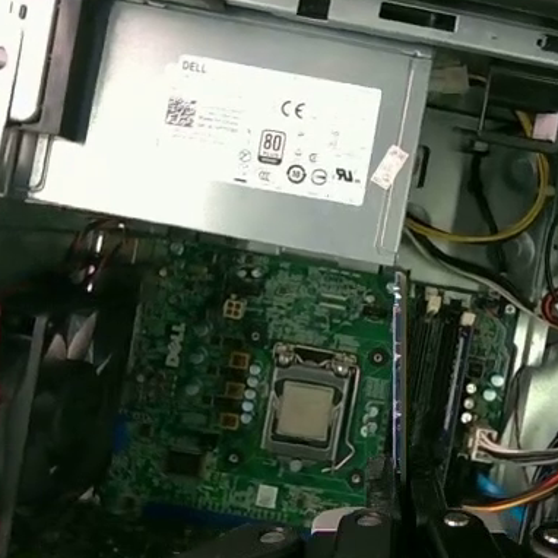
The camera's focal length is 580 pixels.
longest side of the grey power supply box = 12 centimeters
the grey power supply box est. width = 8 centimeters
